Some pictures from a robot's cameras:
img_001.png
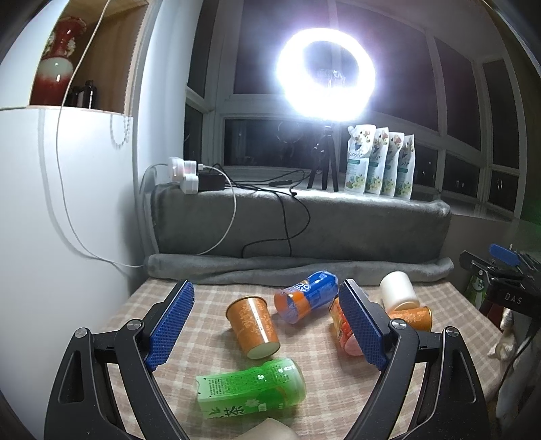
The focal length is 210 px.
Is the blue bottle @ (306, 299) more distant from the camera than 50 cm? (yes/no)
No
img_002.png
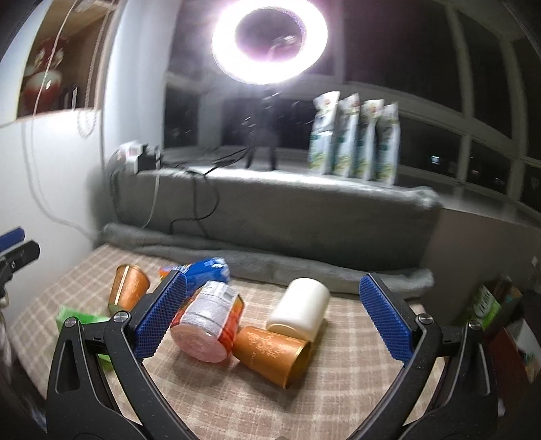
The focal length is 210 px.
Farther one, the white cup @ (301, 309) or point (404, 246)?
Point (404, 246)
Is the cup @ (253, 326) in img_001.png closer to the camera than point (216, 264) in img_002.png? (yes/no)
Yes
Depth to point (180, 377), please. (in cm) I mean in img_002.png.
18.8 cm
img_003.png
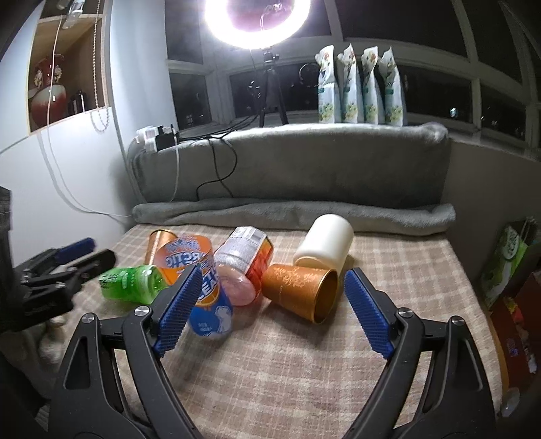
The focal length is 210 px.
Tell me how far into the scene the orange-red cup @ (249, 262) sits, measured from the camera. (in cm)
25.3 cm
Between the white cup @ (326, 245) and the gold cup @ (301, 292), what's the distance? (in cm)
8.0 cm
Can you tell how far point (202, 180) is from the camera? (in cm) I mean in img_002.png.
41.4 cm
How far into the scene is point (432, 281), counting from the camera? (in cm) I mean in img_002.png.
35.8 cm
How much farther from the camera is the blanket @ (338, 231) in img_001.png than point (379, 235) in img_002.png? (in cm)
8.2 cm
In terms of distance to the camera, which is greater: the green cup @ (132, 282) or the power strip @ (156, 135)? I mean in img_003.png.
The power strip
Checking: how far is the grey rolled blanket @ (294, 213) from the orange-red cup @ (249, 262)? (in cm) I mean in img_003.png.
18.6 cm
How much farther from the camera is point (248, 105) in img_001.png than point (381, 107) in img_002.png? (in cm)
56.4 cm
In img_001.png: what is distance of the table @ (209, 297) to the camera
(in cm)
39.3 cm
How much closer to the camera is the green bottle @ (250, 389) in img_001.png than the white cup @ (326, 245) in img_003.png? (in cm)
10.2 cm
